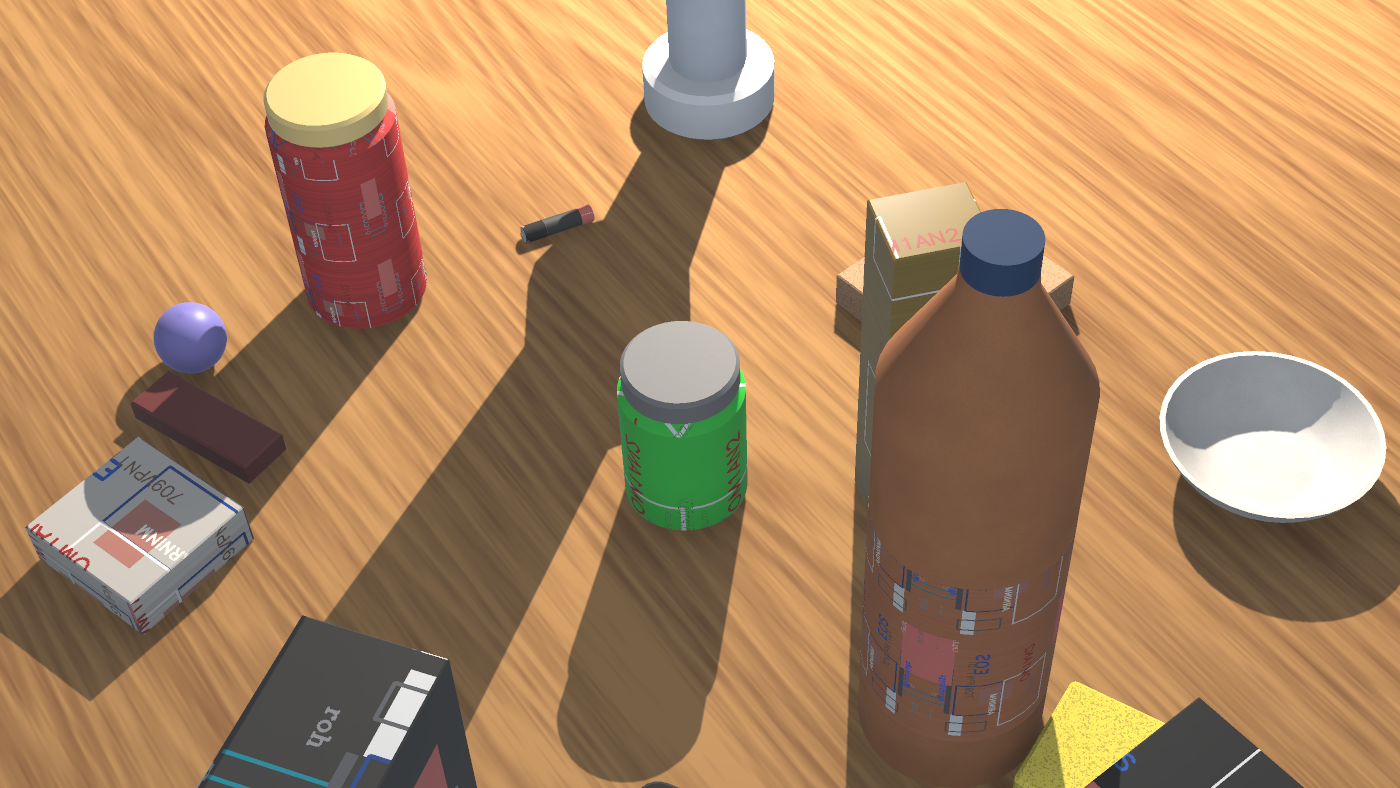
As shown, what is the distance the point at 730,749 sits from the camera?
0.936 m

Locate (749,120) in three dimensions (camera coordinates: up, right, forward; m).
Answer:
(0.170, 0.031, 1.227)

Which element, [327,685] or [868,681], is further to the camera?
[868,681]

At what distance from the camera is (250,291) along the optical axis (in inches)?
45.44

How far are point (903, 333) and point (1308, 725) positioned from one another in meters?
0.322

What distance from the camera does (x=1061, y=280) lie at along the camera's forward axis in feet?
3.633

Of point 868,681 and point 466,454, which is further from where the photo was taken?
point 466,454

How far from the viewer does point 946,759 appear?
2.957ft

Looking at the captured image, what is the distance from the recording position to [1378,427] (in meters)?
1.019

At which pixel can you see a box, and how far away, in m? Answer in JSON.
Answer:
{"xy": [140, 534], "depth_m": 0.999}

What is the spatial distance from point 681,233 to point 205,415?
299mm

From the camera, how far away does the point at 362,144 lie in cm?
103.3

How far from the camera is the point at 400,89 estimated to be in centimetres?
127.5

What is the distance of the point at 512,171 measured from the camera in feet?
3.997

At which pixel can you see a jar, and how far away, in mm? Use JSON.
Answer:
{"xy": [683, 425], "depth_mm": 963}

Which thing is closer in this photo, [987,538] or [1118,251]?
[987,538]

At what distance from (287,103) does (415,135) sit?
0.217 meters

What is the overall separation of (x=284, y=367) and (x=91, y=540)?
0.163m

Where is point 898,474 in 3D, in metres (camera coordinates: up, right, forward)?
(-0.032, 0.078, 0.777)
